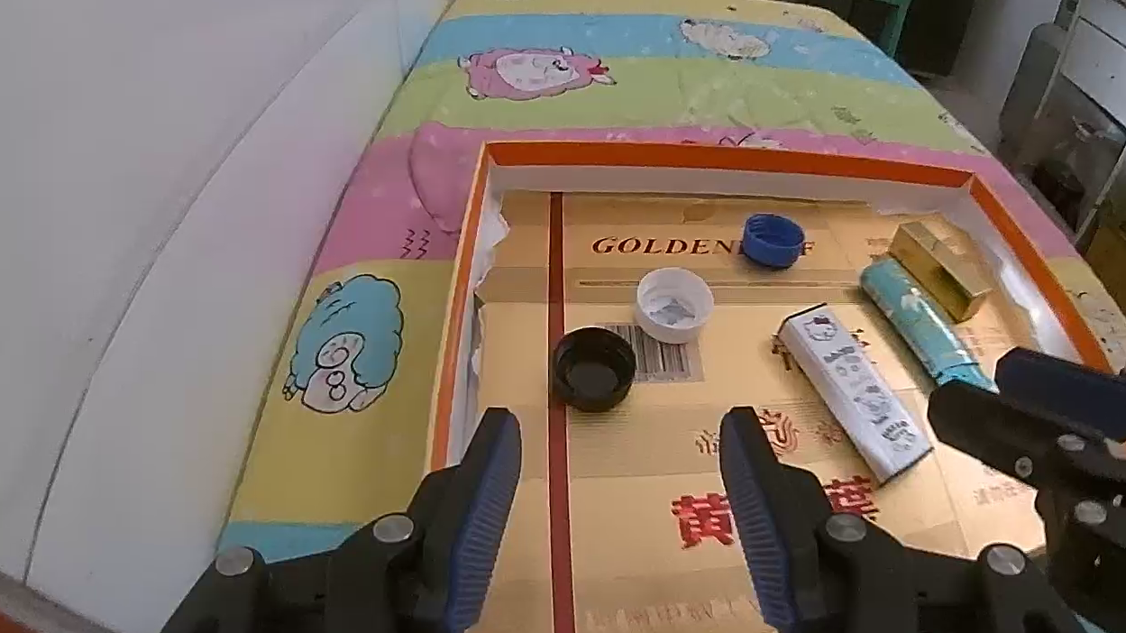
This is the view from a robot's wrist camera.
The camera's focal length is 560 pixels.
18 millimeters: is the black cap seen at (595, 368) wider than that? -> Yes.
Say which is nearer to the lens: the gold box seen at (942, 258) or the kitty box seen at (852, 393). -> The kitty box.
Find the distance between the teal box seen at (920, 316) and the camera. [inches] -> 8.9 inches.
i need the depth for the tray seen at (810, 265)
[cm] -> 26.4 centimeters.
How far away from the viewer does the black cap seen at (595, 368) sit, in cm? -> 19.9 centimeters.
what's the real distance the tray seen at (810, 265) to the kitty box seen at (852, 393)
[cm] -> 8.6 centimeters.
